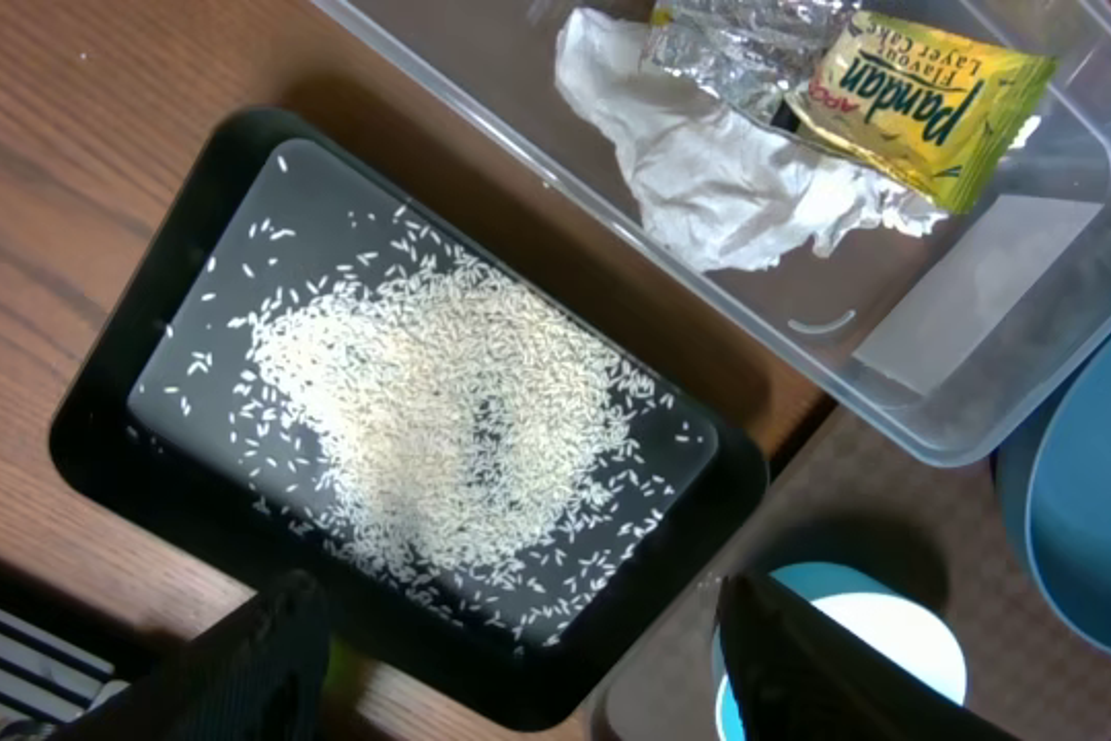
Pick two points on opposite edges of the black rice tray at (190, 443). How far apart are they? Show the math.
Actual size: about 28.1 cm
Opposite edges: (139, 269), (645, 626)
Size in the image = sqrt((645 - 139)^2 + (626 - 269)^2) = 619 px
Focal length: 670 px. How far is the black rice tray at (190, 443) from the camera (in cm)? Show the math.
Distance from the camera = focal length * actual size / size in the image = 670 * 28.1 / 619 = 30.4 cm
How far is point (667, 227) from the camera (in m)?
0.283
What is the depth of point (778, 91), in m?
0.233
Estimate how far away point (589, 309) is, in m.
0.311
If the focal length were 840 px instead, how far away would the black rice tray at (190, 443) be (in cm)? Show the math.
Distance from the camera = focal length * actual size / size in the image = 840 * 28.1 / 619 = 38.1 cm
